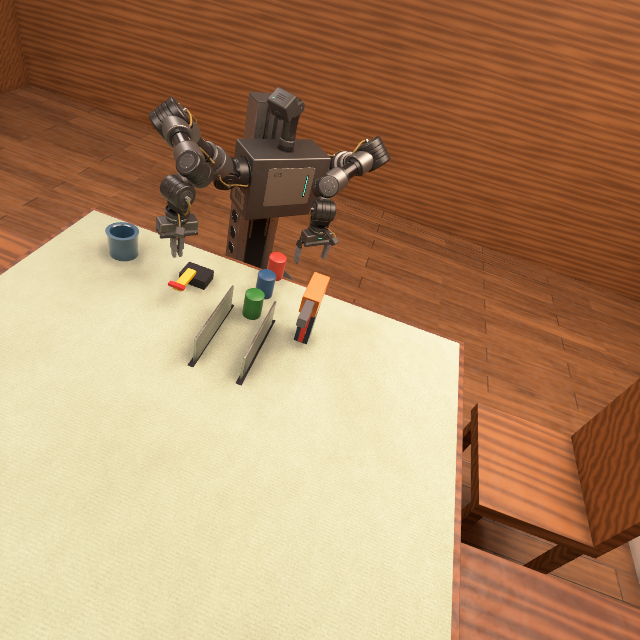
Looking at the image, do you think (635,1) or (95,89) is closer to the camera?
(635,1)

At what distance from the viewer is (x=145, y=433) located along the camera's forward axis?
3.426ft

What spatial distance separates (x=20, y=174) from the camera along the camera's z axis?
2.952 m

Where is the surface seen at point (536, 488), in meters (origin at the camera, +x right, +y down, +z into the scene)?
(0.758, 0.590, 1.543)

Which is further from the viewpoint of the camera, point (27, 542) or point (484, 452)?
point (484, 452)

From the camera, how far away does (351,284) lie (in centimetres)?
295.9

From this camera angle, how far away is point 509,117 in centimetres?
312.2

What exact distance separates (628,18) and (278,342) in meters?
3.009

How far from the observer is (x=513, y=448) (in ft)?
5.398

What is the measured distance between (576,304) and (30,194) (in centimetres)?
398.7

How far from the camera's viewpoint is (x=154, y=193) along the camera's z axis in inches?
124.77

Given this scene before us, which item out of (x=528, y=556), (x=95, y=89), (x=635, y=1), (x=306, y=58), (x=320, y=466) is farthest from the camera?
(x=95, y=89)

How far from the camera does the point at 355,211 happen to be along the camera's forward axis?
3.687 metres

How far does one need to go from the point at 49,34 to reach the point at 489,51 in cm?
343.3

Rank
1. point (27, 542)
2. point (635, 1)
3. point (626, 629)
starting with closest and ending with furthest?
point (27, 542), point (626, 629), point (635, 1)

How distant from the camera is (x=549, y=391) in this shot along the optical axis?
267.1 cm

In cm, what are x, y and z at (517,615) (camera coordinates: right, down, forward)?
(56.3, 84.2, 125.6)

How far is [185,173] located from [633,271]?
377.9 centimetres

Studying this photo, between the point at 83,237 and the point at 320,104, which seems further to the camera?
the point at 320,104

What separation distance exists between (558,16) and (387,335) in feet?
8.499

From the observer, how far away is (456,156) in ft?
11.081

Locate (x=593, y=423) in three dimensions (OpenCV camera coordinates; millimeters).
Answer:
(1024, 387, 1650)

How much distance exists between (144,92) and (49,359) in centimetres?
334.9
